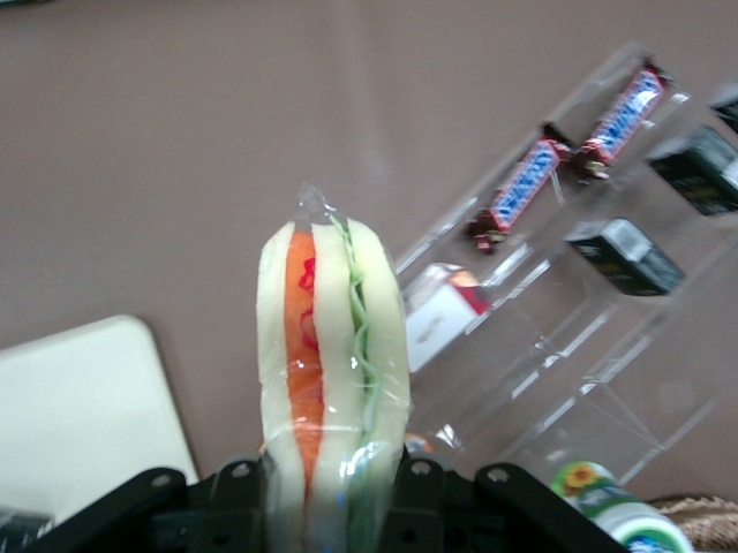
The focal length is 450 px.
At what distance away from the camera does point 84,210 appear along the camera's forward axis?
0.486 m

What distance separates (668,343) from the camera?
0.482 m

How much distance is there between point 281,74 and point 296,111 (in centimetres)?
4.3

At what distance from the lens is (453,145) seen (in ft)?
1.576

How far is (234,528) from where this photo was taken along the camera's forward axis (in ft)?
0.263

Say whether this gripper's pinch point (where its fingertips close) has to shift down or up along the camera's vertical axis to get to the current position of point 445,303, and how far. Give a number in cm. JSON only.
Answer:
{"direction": "up", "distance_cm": 3.1}

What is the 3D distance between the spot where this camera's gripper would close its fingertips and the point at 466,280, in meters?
0.243

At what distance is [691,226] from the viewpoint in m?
0.477

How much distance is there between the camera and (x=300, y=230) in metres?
0.159

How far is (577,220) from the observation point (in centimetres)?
47.5

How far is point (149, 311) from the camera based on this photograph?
19.22 inches

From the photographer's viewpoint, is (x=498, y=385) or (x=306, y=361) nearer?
(x=306, y=361)

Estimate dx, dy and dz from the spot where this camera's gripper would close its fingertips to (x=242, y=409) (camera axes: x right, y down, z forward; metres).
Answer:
(-0.135, 0.093, 0.334)

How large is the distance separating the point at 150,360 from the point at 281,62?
14.01 inches

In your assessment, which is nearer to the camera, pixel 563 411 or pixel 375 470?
pixel 375 470

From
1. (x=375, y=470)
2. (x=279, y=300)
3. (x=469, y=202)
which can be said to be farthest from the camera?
(x=469, y=202)

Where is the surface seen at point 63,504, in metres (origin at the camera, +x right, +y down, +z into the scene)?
(-0.346, 0.254, 0.492)

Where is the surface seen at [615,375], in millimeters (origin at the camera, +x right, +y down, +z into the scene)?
(264, 107, 483)

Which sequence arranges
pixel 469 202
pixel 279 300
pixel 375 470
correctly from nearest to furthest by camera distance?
pixel 375 470 → pixel 279 300 → pixel 469 202

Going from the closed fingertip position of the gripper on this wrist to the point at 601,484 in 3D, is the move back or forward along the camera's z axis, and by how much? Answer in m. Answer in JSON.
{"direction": "forward", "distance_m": 0.152}

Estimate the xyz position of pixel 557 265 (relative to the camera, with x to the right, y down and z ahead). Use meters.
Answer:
(0.198, -0.013, 0.478)

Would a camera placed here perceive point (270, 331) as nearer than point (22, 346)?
Yes

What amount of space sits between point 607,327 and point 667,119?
23.3 centimetres

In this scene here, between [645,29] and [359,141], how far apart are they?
1.085 feet

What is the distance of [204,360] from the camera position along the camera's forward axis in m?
0.489

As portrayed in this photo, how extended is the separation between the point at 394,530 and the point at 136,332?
1.590ft

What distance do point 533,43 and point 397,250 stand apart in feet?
0.881
